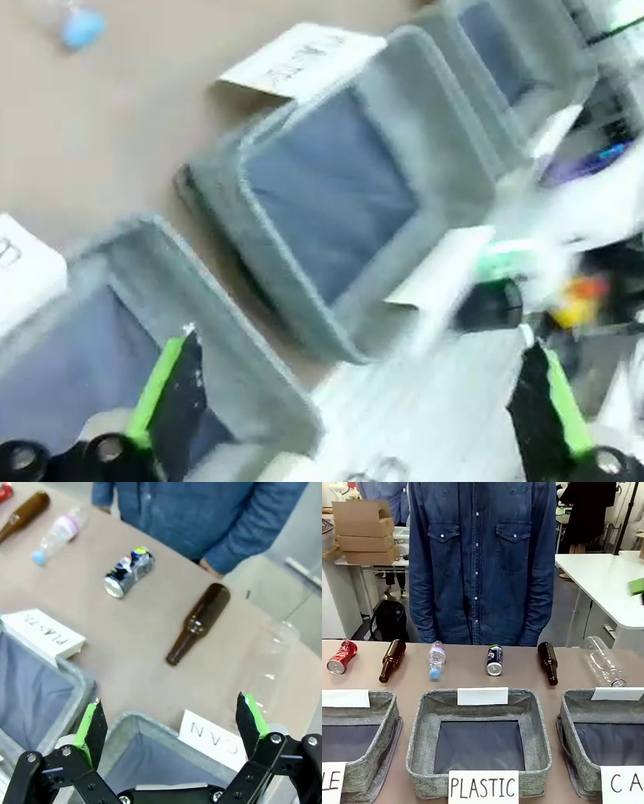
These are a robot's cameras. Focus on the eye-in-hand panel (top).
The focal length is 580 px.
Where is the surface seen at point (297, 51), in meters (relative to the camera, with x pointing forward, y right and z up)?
(0.513, -0.023, 0.174)

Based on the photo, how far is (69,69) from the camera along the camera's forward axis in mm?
442

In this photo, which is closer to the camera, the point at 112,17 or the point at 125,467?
the point at 125,467

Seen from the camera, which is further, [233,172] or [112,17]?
[112,17]

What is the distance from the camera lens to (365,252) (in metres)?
0.601

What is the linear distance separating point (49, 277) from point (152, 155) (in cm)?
17.9

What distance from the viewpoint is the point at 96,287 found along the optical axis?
1.402 ft

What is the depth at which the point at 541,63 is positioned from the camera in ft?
2.723

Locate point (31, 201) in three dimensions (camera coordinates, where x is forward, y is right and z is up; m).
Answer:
(0.409, -0.225, 0.029)

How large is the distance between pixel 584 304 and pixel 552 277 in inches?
5.46

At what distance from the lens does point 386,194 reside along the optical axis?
2.079 ft

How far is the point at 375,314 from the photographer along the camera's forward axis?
552 millimetres

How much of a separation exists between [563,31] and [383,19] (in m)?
0.310

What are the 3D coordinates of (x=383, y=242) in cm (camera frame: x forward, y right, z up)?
(61.8, 6.6, -0.2)

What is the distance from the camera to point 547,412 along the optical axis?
11.5cm

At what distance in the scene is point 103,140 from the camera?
17.83 inches

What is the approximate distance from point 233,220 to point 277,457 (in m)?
0.185

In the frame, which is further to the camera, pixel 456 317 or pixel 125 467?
pixel 456 317

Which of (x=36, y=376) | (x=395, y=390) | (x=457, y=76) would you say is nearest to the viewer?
(x=36, y=376)

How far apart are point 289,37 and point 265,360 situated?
1.037 ft

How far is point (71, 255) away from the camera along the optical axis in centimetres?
34.3

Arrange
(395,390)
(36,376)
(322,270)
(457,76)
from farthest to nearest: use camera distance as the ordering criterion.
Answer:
1. (395,390)
2. (457,76)
3. (322,270)
4. (36,376)

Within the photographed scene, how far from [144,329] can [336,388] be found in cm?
33.7
